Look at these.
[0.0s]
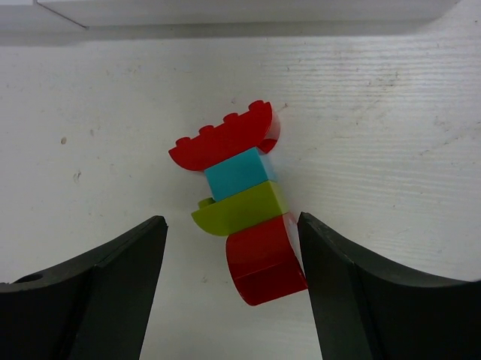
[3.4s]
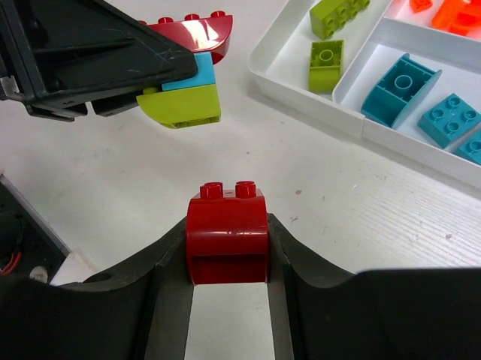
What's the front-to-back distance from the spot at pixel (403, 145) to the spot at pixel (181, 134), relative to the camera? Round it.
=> ~0.11 metres
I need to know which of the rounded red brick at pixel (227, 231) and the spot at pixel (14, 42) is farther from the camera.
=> the spot at pixel (14, 42)
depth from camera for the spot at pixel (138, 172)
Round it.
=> ~0.36 metres
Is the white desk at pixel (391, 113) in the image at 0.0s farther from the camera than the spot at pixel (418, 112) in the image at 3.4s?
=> no
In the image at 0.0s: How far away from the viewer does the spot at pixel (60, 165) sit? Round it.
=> ~0.22 metres
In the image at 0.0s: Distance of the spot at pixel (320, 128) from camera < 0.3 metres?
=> yes
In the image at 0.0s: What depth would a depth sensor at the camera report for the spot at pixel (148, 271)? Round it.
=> ~0.12 metres
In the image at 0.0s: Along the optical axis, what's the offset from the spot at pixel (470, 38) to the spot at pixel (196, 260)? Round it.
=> ~0.05 metres
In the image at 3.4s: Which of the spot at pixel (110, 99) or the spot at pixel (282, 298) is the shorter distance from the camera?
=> the spot at pixel (282, 298)
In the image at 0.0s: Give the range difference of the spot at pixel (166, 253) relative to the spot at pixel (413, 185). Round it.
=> ~0.04 metres
